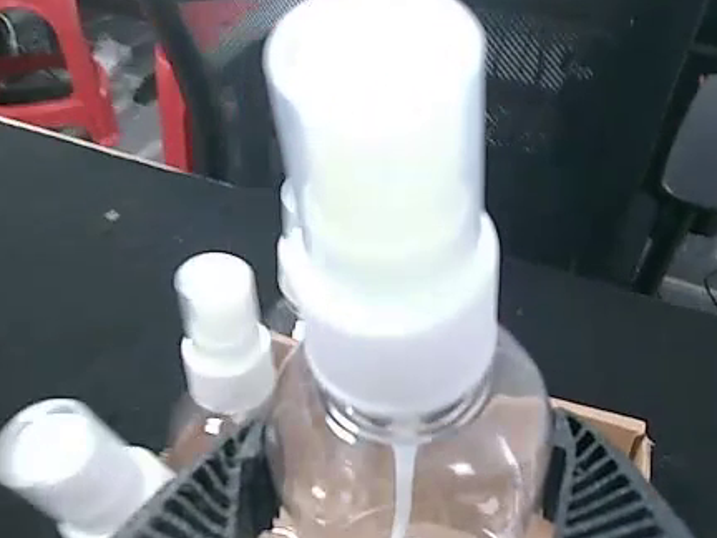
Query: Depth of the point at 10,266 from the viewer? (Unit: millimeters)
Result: 407 mm
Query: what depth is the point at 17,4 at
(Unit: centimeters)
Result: 142.3 cm
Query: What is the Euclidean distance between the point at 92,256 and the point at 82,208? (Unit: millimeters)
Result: 46 mm
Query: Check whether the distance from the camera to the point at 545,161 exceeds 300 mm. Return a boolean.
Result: true
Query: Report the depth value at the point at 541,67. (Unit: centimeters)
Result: 53.5 cm
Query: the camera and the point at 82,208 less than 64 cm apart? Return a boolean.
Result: true
